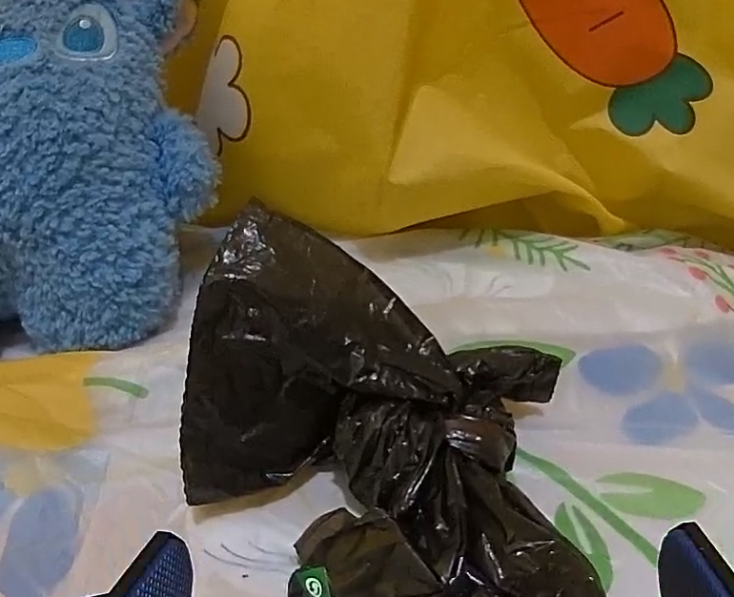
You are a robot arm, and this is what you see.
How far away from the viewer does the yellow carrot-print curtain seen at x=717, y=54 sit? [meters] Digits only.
0.275
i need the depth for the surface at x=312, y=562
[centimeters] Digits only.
14.7
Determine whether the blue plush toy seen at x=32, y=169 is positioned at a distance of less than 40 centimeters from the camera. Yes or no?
yes
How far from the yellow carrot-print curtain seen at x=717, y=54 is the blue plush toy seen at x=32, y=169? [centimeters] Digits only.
35.4
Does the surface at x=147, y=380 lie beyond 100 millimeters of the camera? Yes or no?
yes
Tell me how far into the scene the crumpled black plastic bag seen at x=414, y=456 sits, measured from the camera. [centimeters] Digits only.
15.8
